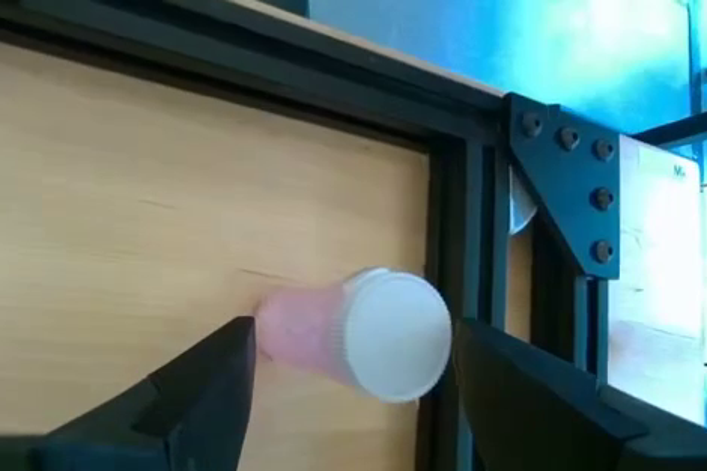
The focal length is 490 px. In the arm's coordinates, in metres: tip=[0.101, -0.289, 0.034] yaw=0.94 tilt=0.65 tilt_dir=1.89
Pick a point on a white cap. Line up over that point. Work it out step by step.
White cap: pixel (355, 331)
Where the gripper would land: (351, 352)
Gap right in the image ≈ -0.005 m
Gap up in the image ≈ 0.005 m
Image right, in the arm's axes = (cos(yaw), sin(yaw)) = (cos(0.94), sin(0.94)) = (0.590, 0.808)
Image up, in the arm's axes = (-sin(yaw), cos(yaw)) = (-0.808, 0.590)
Move = gap right · image right + gap up · image up = -0.005 · (0.590, 0.808) + 0.005 · (-0.808, 0.590) = (-0.007, -0.001) m
New position = tip + move = (0.101, -0.289) + (-0.007, -0.001) = (0.094, -0.290) m
Distance to move = √((-0.007)² + (-0.001)²) = 0.007 m
Already lined up (within 0.02 m)? 0.007 < 0.02, so yes
